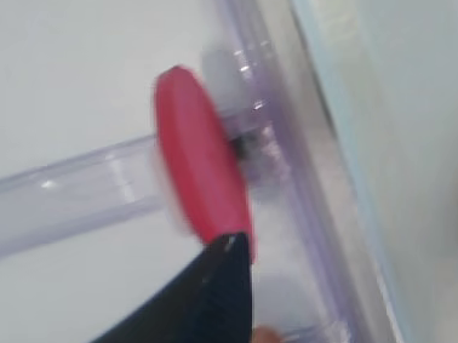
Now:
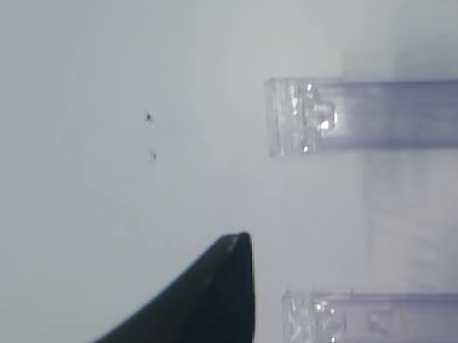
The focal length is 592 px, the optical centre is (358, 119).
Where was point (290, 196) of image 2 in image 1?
out of view
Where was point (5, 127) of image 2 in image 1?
out of view
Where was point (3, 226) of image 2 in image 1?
out of view
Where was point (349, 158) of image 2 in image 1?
[3, 267]
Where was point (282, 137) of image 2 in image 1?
out of view
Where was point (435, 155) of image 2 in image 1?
[97, 238]
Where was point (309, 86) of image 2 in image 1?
out of view
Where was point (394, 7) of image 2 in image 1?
out of view
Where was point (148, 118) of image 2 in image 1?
out of view
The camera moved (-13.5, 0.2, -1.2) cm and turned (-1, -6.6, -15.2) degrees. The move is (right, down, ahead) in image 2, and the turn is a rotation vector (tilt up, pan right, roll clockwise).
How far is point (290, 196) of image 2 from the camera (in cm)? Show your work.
Match in image 1: out of view, so can't triangulate
Estimated depth ≈ 30.7 cm
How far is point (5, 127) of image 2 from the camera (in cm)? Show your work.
Match in image 1: out of view, so can't triangulate
Estimated depth ≈ 30.9 cm
